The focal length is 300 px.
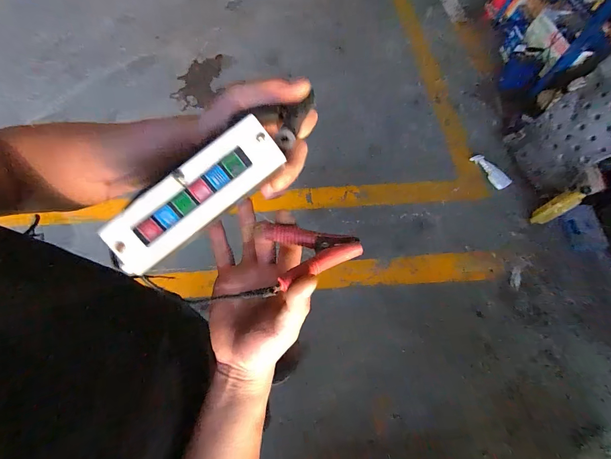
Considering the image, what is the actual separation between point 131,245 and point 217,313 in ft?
0.38

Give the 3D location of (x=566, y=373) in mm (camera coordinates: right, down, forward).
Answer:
(1196, 659, 1373)

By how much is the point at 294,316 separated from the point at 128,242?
0.14m

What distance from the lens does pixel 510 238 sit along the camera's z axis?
1612mm

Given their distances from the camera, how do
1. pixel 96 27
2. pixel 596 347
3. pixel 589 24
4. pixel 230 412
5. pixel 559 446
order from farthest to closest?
pixel 96 27
pixel 589 24
pixel 596 347
pixel 559 446
pixel 230 412

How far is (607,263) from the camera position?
137.1 centimetres

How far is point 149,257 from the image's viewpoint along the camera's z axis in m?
0.23

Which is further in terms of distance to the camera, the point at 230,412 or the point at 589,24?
the point at 589,24

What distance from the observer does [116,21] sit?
2085 mm

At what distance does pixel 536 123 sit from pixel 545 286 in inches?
33.56

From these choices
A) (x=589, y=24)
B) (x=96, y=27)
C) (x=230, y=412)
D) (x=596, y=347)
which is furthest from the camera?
(x=96, y=27)

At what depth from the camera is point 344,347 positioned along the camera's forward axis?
1.37 metres

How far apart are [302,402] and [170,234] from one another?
131.3 cm

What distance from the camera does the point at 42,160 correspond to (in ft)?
1.00

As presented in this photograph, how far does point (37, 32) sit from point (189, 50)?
0.97m

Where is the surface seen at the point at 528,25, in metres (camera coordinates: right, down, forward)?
(1.457, -1.329, 1.956)

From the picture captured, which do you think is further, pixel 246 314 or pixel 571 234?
pixel 571 234

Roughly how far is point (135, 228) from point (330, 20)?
2734mm

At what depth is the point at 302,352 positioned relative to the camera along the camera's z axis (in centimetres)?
140.3

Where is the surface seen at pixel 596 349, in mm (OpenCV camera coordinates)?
(1361, 562, 1402)

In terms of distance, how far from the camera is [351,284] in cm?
148.3

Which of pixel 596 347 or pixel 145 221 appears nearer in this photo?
pixel 145 221

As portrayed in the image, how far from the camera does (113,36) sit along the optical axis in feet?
6.79
